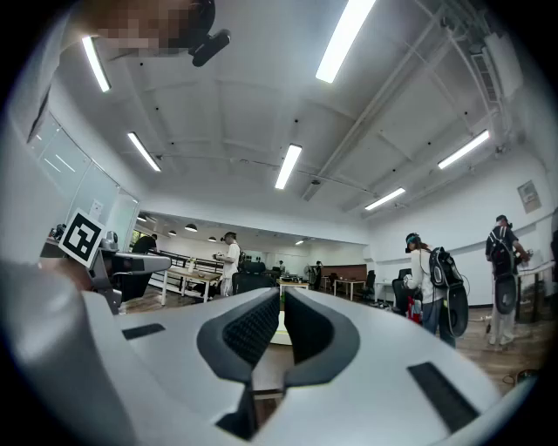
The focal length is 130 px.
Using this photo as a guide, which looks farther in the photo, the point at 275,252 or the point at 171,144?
the point at 275,252

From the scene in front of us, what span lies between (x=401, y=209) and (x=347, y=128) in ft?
10.31

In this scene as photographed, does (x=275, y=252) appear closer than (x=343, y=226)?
No

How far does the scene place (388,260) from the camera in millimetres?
3563

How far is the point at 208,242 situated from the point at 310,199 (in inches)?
167.45

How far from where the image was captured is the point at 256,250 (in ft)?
16.68

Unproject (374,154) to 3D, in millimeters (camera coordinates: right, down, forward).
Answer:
(2031, -1507, 2342)

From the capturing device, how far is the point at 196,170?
370.7 cm

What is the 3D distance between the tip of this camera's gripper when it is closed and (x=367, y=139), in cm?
291.9

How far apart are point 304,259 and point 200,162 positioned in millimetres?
5184

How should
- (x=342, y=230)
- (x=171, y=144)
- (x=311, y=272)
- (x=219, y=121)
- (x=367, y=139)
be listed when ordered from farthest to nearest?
(x=311, y=272) → (x=342, y=230) → (x=171, y=144) → (x=219, y=121) → (x=367, y=139)

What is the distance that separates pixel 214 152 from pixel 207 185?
1144mm

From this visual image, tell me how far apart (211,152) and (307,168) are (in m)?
2.58

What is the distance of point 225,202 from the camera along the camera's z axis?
12.094 ft

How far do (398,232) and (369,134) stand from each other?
3229 millimetres

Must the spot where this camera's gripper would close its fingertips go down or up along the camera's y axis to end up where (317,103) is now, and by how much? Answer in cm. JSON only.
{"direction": "up", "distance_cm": 206.1}

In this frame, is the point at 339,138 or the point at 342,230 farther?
the point at 342,230

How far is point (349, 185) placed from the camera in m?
2.85

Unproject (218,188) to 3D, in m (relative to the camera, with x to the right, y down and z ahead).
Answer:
(-1.952, -1.066, 3.751)

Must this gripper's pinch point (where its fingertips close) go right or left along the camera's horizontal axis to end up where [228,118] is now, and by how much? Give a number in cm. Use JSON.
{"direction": "left", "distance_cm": 108.8}

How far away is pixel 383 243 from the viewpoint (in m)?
3.87

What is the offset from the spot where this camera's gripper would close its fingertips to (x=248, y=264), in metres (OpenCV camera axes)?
(-0.472, 0.534, 1.682)

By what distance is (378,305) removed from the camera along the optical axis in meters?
2.96

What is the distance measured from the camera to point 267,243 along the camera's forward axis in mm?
5287

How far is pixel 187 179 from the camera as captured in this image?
11.841 feet

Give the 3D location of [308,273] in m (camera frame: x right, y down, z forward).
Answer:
(1.097, 2.082, 5.217)

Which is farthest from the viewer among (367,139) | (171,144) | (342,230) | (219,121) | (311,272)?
(311,272)
